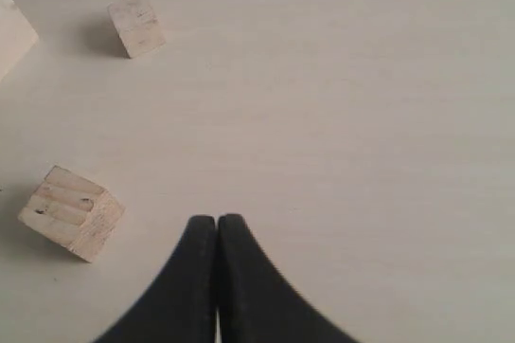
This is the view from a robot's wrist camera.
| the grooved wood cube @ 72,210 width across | 0.07 metres |
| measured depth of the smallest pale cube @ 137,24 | 0.44 metres |
